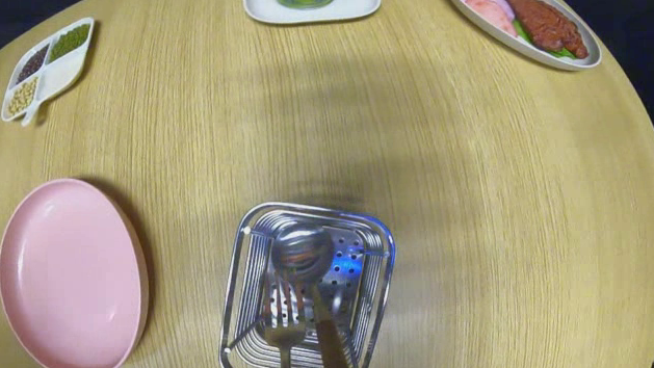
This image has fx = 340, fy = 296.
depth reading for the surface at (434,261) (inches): 9.9
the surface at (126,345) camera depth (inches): 8.8
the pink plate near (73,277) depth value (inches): 9.8
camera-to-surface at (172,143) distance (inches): 11.2
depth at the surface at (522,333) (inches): 9.2
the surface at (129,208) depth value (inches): 10.7
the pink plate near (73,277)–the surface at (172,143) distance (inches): 6.9
